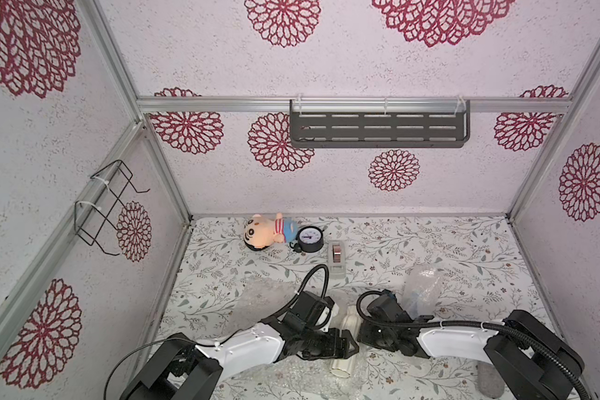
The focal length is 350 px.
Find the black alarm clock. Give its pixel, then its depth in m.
(309, 239), 1.140 m
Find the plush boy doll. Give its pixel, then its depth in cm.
(259, 233), 108.3 cm
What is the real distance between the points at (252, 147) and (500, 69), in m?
0.726
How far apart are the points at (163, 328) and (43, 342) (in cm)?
31.4
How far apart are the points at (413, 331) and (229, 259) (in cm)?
67.1
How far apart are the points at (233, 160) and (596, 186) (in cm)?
103.2
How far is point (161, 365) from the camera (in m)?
0.469
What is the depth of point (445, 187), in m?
1.200
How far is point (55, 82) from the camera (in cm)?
69.1
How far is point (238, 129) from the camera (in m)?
1.019
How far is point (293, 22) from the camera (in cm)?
80.9
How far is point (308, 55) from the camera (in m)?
0.862
